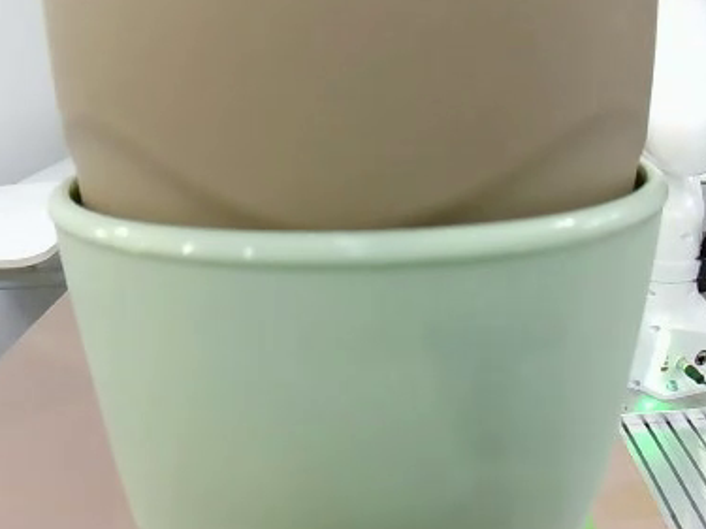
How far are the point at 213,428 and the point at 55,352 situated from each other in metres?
0.682

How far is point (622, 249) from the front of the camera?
0.209 ft

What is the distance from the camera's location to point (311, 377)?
0.199 ft

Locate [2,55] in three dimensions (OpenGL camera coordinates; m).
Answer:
(-1.211, 0.752, -2.104)

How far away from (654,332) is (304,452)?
0.844m

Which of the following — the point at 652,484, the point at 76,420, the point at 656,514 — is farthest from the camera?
the point at 652,484

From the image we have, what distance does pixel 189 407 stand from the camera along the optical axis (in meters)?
0.065

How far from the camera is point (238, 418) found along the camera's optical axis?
2.53 inches

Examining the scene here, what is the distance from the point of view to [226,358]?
0.061 metres

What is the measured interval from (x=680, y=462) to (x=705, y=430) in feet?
0.294

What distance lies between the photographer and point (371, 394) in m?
0.061

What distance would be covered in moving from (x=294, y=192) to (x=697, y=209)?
843 mm

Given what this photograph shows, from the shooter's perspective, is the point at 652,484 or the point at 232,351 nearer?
the point at 232,351

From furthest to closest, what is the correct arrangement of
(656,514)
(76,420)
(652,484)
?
(652,484) > (76,420) > (656,514)

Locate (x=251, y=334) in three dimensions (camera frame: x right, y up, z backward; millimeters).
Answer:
(-9, -6, -60)

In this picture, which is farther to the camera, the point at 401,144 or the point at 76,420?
the point at 76,420

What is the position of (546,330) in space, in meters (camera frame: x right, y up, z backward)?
(0.018, -0.006, -0.062)

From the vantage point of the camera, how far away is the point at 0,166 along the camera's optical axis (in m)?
2.115

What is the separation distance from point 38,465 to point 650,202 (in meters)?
0.530

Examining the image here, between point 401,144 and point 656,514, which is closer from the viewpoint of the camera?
point 401,144

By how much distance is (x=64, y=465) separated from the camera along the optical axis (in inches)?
19.22

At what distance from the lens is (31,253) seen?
40.88 inches

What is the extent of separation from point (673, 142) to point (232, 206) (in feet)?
2.430
